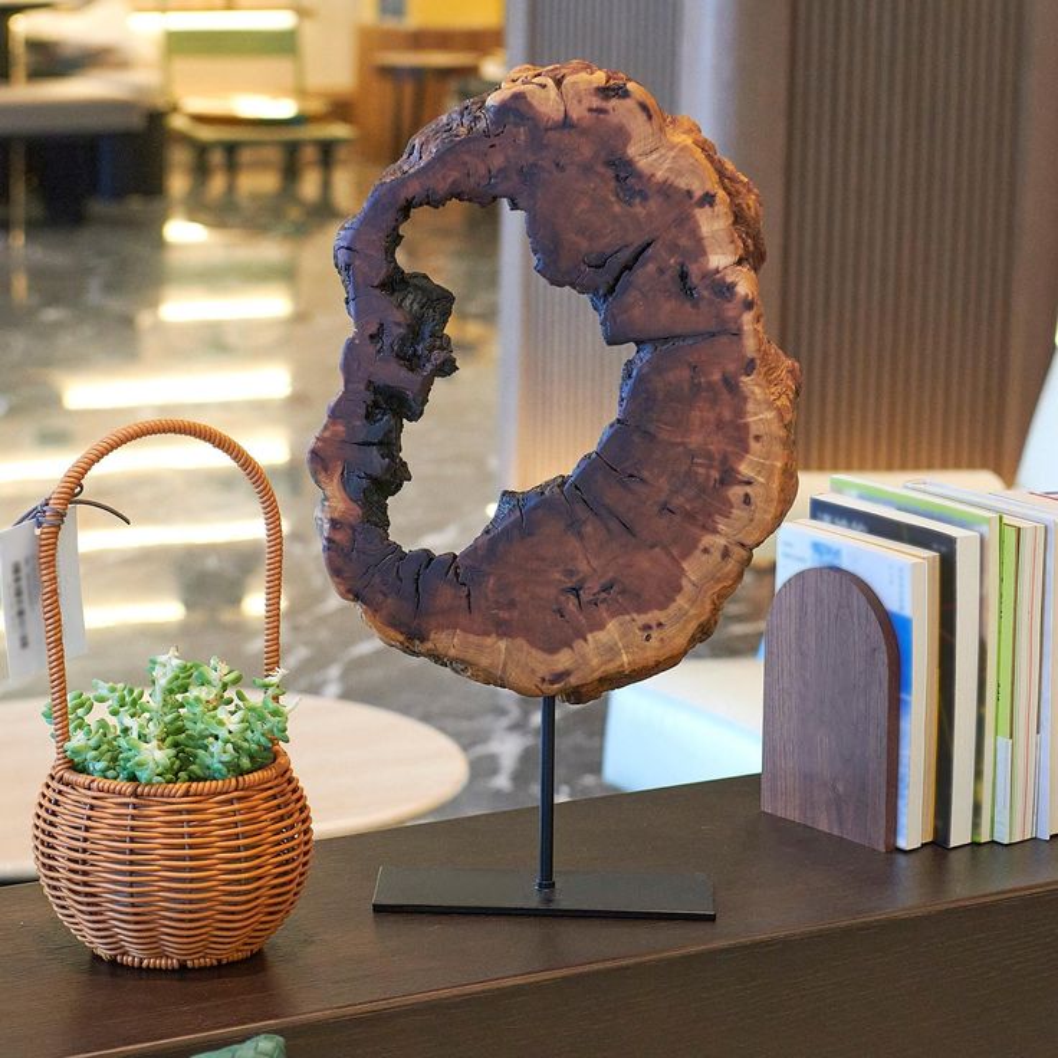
### Tell me how far into the scene the burl wood ring near column 667, row 433 sits, measured from the camera. I need it in meters.
Around 1.78 m.

### Estimate how far from the lens the wicker basket near column 167, row 830 is. I need it in meters.
Around 1.68 m.

### Range to the wooden bookend near column 833, row 707 in meters?
Around 1.94 m.

### Estimate the camera's range to the book near column 983, row 604. I need it in meters.
Around 1.91 m.

### I'd like the distance from the camera to the black metal stand near column 546, row 884. I need it in meters.
Around 1.85 m.

### What is the distance between the camera and the point at column 718, row 830 in meters?
Around 1.98 m.

### How far back from the lens is the point at column 761, row 499 in meters?
Around 1.77 m.

### For this image, determine the depth of the point at column 51, row 853. I need it in meters.
Around 1.71 m.

